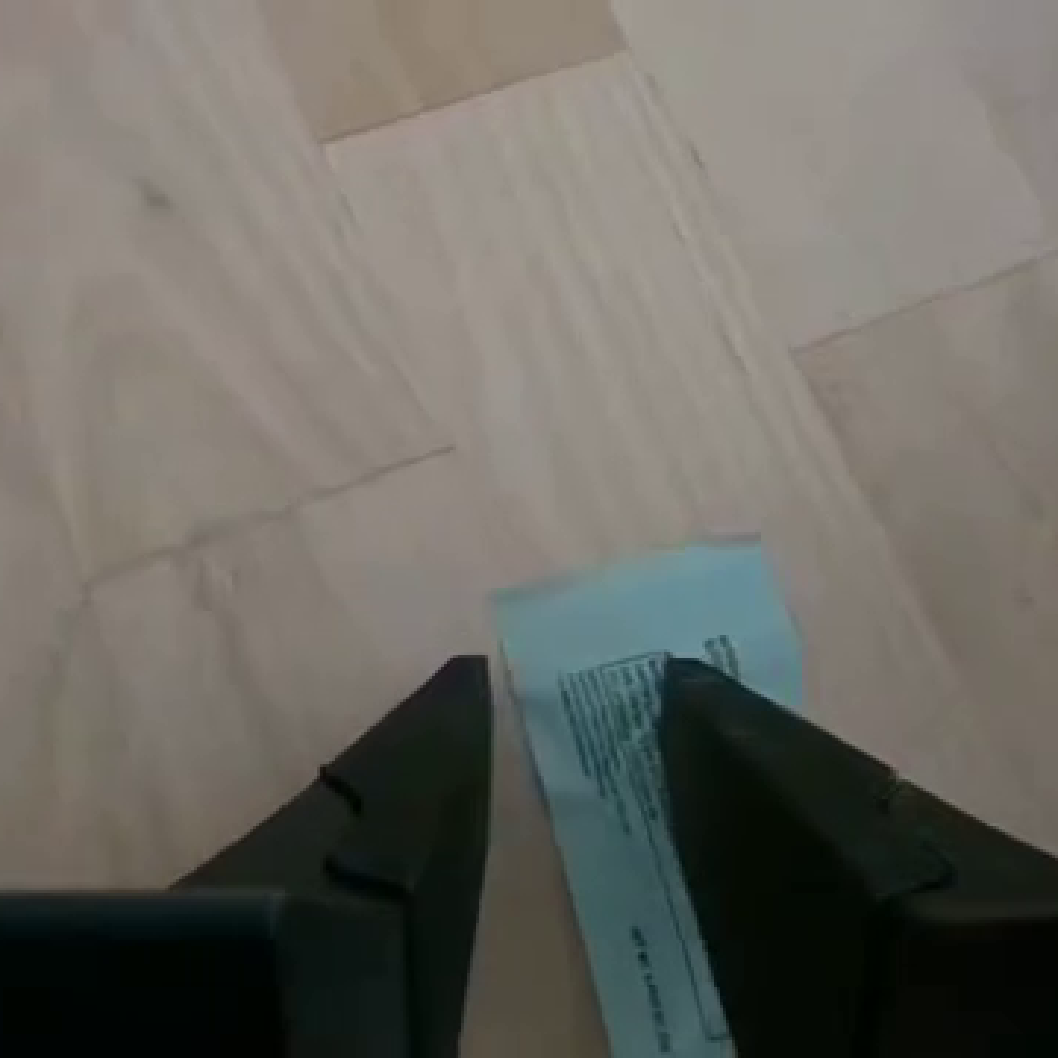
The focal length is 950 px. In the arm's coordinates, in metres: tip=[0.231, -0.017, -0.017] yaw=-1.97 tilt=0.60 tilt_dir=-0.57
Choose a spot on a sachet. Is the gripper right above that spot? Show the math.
Sachet: at (606, 706)
Going straight down, the gripper lands at: (568, 694)
Error right in the picture: about 0.004 m
Error up in the picture: about -0.002 m
Picture right, in the arm's axes = (cos(yaw), sin(yaw)) = (cos(-1.97), sin(-1.97)) = (-0.389, -0.921)
Picture up, in the arm's axes = (-sin(yaw), cos(yaw)) = (0.921, -0.389)
Move = error right * picture right + error up * picture up = 0.004 * (-0.389, -0.921) + (-0.002) * (0.921, -0.389) = (-0.003, -0.003) m
Goal = tip + move = (0.231, -0.017) + (-0.003, -0.003) = (0.228, -0.020) m
Distance to move = sqrt((-0.003)^2 + (-0.003)^2) = 0.004 m
Lined up (within 0.02 m)? 0.004 < 0.02, so yes
